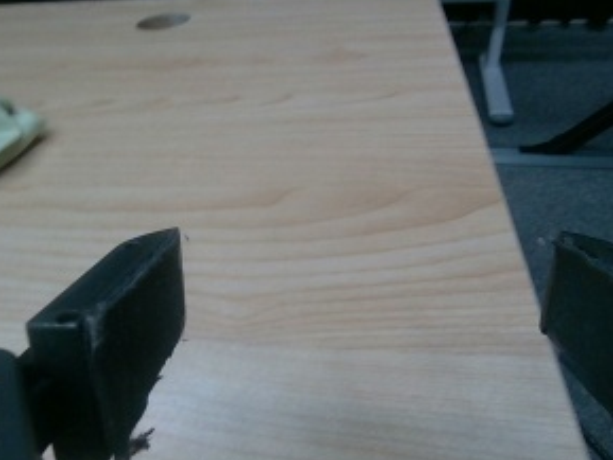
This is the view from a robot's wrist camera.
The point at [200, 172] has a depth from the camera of 23 cm.
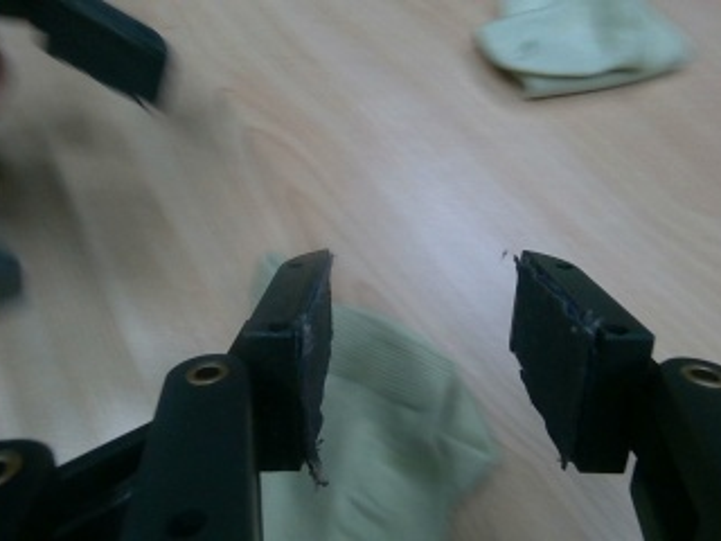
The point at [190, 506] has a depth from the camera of 5 cm.
